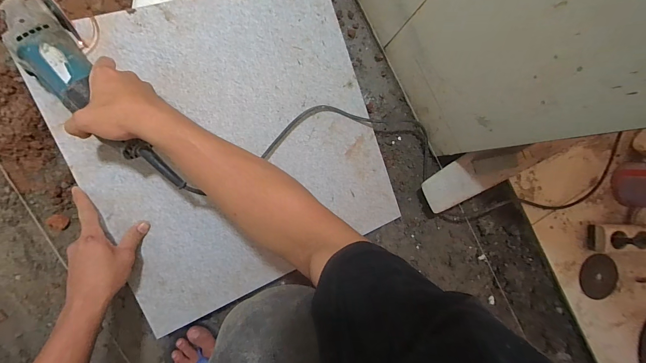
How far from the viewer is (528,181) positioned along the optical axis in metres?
0.655

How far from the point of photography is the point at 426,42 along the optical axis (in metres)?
0.506

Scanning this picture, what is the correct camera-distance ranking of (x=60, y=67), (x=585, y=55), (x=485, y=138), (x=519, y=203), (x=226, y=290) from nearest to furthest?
(x=585, y=55), (x=60, y=67), (x=485, y=138), (x=226, y=290), (x=519, y=203)

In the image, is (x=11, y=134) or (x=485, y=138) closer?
(x=485, y=138)

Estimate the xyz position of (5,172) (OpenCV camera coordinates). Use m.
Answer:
(-0.543, -0.016, 0.534)

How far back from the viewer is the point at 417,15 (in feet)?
1.636

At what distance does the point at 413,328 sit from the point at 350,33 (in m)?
0.592

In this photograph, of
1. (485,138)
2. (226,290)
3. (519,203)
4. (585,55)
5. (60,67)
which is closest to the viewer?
(585,55)

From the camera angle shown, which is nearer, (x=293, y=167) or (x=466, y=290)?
(x=293, y=167)

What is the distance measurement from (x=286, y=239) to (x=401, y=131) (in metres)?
0.413

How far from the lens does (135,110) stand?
35.0 cm

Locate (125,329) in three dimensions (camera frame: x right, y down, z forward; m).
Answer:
(-0.370, 0.277, 0.582)

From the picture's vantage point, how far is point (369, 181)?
626 mm

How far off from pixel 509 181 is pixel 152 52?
0.703 m

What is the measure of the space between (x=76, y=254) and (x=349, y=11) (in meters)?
0.633

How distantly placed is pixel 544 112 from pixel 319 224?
304mm

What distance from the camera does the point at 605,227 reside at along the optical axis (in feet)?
2.088

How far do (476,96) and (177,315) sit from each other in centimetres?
59.3

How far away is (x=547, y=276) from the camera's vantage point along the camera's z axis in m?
0.678

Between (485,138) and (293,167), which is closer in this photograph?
(485,138)

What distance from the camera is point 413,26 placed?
51.9cm

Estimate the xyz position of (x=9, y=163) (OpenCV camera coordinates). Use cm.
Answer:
(-53.9, -3.1, 53.4)

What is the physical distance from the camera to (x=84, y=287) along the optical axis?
1.313ft
